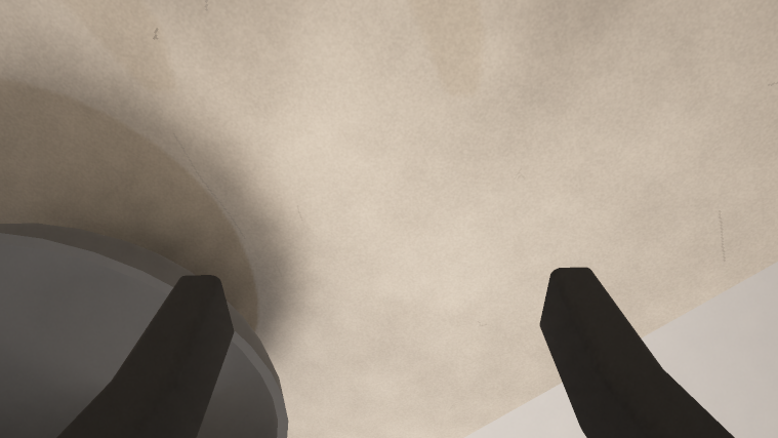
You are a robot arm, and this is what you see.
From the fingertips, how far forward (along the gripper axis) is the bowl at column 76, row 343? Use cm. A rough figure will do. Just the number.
5
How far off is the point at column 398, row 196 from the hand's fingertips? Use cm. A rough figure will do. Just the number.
5
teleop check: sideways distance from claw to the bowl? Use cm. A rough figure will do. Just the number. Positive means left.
10
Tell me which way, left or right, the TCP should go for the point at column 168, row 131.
left
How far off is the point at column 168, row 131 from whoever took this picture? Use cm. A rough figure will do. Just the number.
12
